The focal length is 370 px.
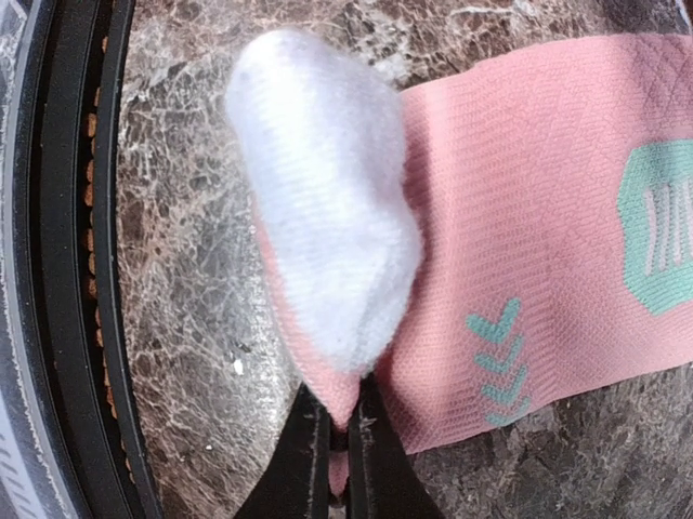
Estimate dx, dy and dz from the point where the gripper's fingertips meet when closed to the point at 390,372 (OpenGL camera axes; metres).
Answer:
(0.011, 0.004, -0.001)

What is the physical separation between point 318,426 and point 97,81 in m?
0.13

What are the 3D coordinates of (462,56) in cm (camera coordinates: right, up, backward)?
(3.5, 5.6, -8.7)

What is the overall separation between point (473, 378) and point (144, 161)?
0.359ft

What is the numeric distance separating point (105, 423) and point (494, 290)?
0.14 metres

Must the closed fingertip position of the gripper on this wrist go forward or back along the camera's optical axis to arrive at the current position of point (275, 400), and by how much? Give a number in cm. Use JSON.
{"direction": "forward", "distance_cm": 2.2}

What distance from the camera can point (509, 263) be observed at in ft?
0.25

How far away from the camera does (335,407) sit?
0.212ft

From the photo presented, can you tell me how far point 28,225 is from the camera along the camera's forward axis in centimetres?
11.0

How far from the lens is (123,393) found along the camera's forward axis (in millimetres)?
110

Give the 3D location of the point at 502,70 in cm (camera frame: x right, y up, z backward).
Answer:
(3.9, 4.4, -7.3)

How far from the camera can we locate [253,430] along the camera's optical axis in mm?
105

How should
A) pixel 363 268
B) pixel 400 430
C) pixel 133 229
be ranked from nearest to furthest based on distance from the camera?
1. pixel 363 268
2. pixel 400 430
3. pixel 133 229

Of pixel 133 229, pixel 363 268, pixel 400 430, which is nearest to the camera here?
pixel 363 268

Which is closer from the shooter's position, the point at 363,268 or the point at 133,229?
the point at 363,268

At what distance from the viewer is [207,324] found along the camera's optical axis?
0.10m

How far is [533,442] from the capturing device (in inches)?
3.74

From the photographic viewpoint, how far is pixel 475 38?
8.6 centimetres

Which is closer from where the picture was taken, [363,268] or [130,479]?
[363,268]

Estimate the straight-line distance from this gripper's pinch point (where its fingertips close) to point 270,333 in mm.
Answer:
30

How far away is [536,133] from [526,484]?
108mm

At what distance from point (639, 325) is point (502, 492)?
6.9cm

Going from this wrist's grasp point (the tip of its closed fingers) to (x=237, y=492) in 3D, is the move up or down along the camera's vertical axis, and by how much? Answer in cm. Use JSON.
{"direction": "down", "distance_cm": 5.1}

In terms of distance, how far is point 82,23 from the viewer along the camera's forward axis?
99mm

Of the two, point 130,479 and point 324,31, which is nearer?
point 324,31

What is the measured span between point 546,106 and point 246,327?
9.7cm

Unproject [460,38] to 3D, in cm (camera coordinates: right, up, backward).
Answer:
(3.5, 6.2, -8.6)
